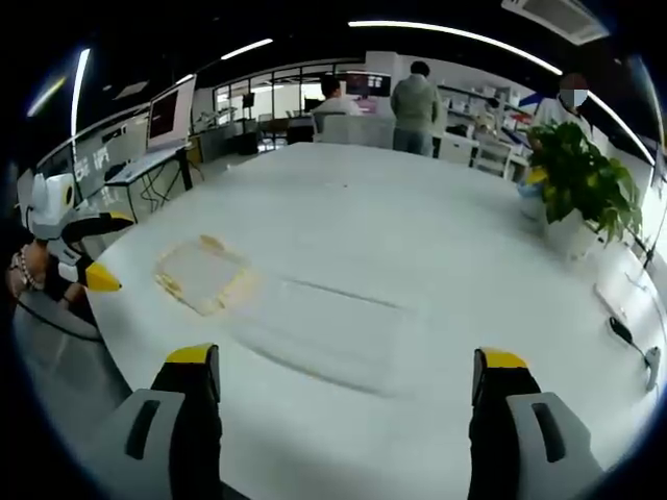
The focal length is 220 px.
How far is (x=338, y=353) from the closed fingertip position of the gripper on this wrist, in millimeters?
88

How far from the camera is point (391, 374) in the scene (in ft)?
0.605

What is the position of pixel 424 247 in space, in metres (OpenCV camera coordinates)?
(0.135, -0.010, 0.345)

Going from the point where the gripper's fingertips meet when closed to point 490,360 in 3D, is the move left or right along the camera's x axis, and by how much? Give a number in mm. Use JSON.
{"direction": "right", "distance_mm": 59}

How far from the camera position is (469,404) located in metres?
0.149

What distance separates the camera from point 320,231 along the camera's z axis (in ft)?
1.226

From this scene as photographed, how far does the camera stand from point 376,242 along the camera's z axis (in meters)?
0.354

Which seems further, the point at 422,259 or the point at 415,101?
the point at 415,101

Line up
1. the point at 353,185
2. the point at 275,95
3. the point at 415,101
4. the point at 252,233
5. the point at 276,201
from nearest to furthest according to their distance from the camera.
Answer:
the point at 252,233, the point at 276,201, the point at 353,185, the point at 415,101, the point at 275,95

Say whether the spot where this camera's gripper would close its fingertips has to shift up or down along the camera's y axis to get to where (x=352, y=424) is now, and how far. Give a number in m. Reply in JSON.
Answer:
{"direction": "down", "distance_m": 0.089}

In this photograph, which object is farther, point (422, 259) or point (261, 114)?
point (261, 114)

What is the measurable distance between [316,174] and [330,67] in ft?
17.079

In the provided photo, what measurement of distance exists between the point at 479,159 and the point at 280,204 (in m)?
2.915

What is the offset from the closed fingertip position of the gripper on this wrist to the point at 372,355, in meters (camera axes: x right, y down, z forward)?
(0.019, 0.046, 0.073)

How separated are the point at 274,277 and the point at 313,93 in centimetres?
537.4

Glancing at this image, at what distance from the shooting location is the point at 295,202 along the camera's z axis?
467 millimetres

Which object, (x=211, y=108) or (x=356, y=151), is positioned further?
(x=211, y=108)

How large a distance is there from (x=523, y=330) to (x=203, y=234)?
0.550 meters

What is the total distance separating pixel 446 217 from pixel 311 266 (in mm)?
316

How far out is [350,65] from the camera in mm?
3761

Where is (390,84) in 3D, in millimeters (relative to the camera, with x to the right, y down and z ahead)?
(728, -2569, 2577)

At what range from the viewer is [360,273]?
0.966 feet

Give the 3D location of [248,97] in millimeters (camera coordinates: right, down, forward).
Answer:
(-2179, -3635, 3835)

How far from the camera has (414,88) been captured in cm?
177.5

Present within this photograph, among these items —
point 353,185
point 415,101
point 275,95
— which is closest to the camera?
point 353,185

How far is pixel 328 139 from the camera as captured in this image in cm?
129.2

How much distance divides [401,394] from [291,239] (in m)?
0.278
